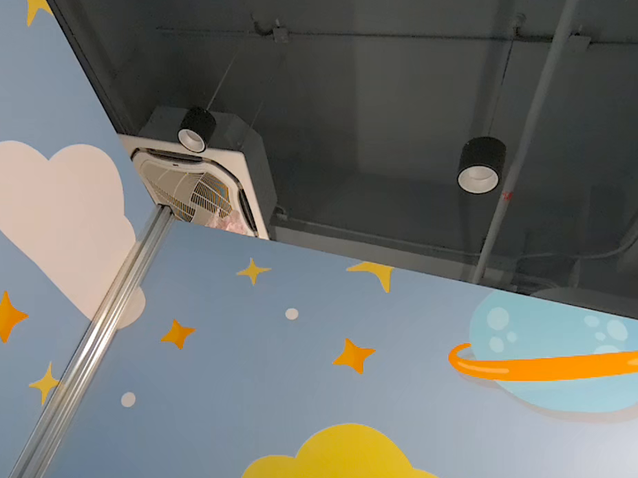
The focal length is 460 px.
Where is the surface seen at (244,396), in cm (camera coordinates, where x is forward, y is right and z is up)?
(68.2, -11.7, -23.0)

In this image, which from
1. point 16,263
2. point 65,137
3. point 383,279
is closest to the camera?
point 16,263

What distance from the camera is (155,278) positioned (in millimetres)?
805

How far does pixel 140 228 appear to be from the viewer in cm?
82.4

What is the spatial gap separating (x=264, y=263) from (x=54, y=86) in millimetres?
403

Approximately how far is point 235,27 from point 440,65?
1051 mm

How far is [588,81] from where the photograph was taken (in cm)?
226.8

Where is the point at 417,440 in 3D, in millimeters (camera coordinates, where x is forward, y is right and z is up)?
(640, 132, -263)

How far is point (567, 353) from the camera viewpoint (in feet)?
2.284

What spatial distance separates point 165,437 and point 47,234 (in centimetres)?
33.3

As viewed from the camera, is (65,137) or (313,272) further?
(313,272)

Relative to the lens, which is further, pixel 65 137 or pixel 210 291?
pixel 210 291

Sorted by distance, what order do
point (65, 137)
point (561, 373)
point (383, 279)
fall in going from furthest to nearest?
point (383, 279)
point (561, 373)
point (65, 137)

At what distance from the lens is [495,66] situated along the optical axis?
2405mm

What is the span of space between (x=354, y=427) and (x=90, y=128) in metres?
0.567

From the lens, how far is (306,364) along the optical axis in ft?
2.315

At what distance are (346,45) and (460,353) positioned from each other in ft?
6.802

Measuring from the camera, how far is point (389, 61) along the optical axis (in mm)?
2509

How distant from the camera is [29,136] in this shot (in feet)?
1.864

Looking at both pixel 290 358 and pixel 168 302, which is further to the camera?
pixel 168 302

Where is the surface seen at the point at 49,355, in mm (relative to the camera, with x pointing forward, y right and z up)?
(650, -423, -170)

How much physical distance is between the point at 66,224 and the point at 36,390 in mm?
245

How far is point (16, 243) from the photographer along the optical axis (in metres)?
0.569
